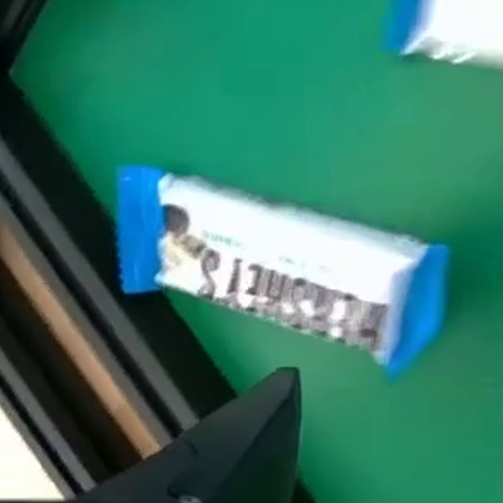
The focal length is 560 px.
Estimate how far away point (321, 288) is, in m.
0.131
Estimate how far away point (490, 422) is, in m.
0.131
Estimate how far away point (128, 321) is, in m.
0.152
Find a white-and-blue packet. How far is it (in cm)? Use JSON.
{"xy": [279, 281], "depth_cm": 13.5}
